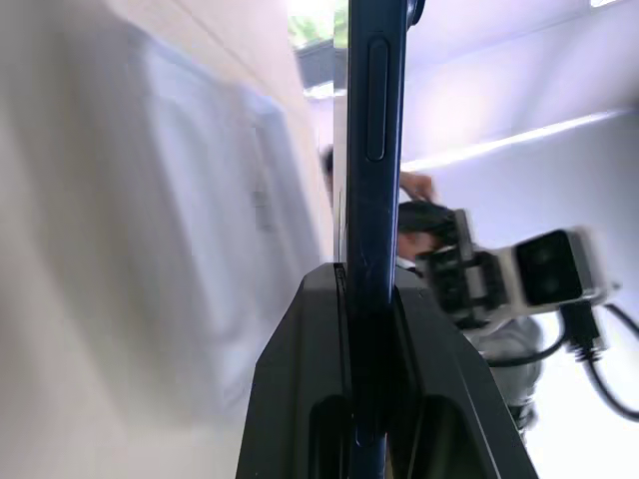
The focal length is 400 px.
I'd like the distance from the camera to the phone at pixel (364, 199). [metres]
The depth is 0.07 m.

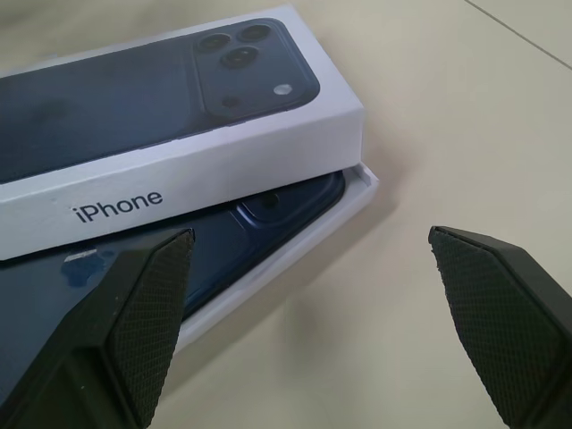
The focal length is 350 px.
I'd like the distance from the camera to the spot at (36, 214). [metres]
The depth is 0.12 m.

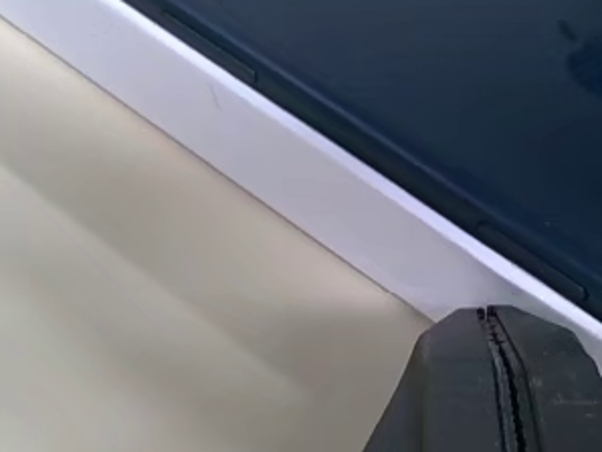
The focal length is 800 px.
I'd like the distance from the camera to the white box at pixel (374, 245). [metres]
The depth is 0.11 m.

